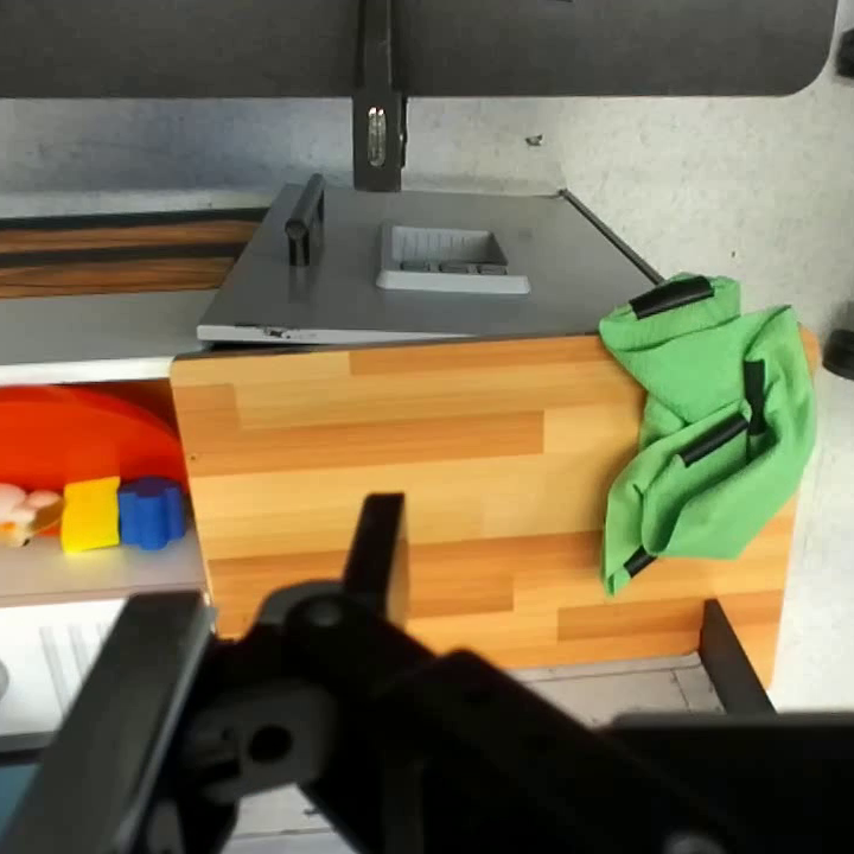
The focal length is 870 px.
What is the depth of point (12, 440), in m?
0.597
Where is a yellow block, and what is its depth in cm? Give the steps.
Position in the image: (90, 508)
Edges: (90, 480), (90, 549)
Size in pixels = 549 - 480 = 69 px
True size ≈ 4.9 cm
Depth = focal length * true size / size in pixels = 870 * 4.9 / 69 = 61.8 cm
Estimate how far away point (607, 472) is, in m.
0.583
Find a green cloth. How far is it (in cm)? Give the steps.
Position in the image: (686, 511)
Edges: (705, 298), (709, 558)
Size in pixels = sqrt((709 - 705)^2 + (558 - 298)^2) = 260 px
True size ≈ 16.4 cm
Depth = focal length * true size / size in pixels = 870 * 16.4 / 260 = 54.9 cm
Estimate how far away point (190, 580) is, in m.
0.605
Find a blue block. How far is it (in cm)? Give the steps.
Position in the image: (148, 496)
Edges: (149, 477), (153, 549)
Size in pixels = sqrt((153 - 149)^2 + (549 - 477)^2) = 72 px
True size ≈ 5.2 cm
Depth = focal length * true size / size in pixels = 870 * 5.2 / 72 = 62.8 cm
